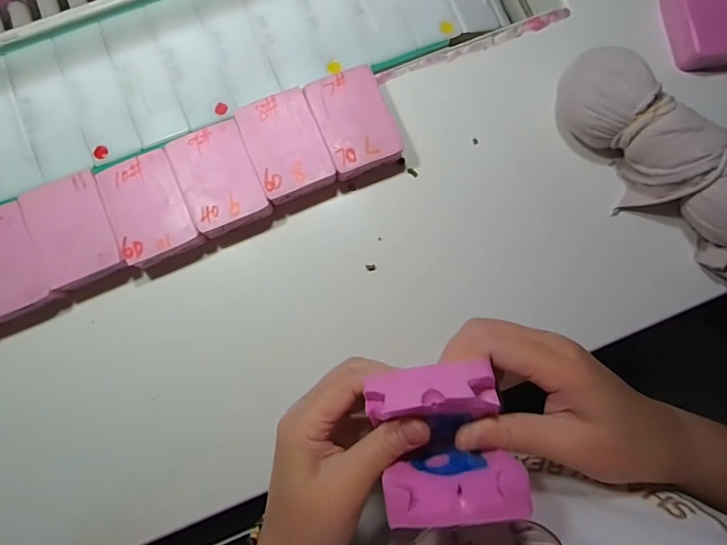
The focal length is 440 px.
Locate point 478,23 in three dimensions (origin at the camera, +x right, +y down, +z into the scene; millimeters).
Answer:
(93, -204, 352)

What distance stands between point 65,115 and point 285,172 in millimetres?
178

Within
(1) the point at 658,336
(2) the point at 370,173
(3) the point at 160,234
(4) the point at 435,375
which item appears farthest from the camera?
(1) the point at 658,336

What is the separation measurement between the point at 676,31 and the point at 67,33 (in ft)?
1.589

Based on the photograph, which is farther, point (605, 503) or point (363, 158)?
point (363, 158)

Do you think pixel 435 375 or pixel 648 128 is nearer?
pixel 435 375

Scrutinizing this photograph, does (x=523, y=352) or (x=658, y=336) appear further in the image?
(x=658, y=336)

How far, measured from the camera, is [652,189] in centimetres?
32.9

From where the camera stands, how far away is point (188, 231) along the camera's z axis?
30.3cm

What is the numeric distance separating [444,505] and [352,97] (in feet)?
0.868

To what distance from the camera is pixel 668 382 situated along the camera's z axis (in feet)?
3.898

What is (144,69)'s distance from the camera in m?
0.329

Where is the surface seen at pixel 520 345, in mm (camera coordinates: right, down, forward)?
(84, 39, 242)

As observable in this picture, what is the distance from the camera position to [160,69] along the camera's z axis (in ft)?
1.081

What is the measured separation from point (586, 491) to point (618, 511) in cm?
1.9

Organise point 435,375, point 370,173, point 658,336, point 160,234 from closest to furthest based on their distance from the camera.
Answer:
point 435,375, point 160,234, point 370,173, point 658,336

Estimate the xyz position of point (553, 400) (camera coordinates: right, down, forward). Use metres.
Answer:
(0.102, 0.069, 0.245)

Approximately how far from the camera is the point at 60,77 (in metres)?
0.325

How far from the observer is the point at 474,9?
355 mm

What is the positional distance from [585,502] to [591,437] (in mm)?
52

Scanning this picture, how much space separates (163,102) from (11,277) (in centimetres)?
16.4

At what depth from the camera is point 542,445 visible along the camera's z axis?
239mm

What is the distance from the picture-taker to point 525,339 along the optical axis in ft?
0.799
